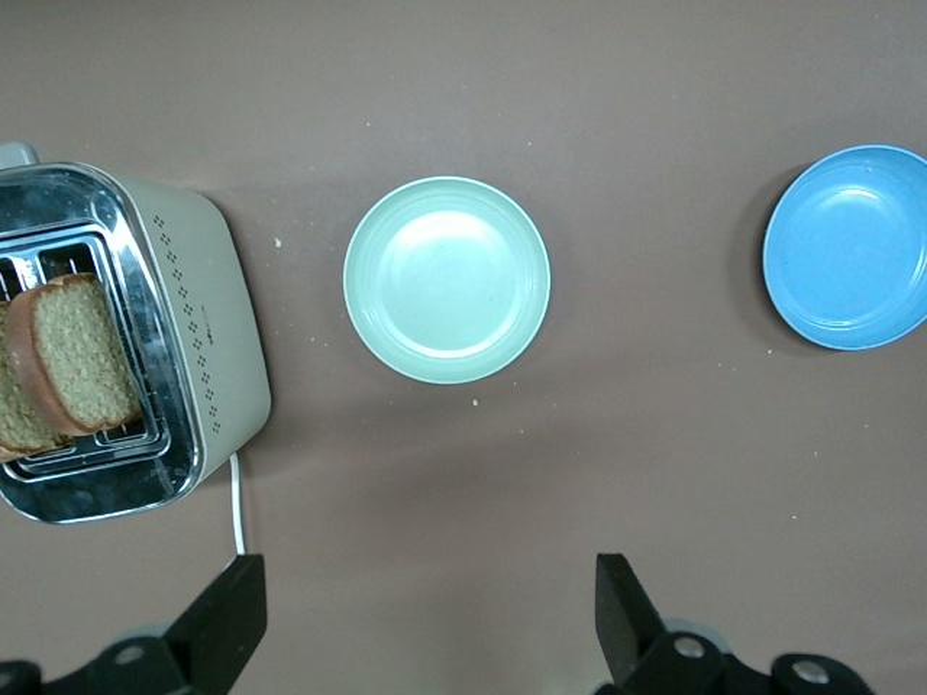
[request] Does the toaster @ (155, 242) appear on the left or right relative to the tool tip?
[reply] left
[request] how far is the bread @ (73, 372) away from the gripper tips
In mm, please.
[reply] 323
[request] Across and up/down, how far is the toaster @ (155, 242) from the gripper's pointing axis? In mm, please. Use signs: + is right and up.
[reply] [-211, 120]
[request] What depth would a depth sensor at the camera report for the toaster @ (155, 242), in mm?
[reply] 394
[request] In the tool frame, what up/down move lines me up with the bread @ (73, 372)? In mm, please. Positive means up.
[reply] 32
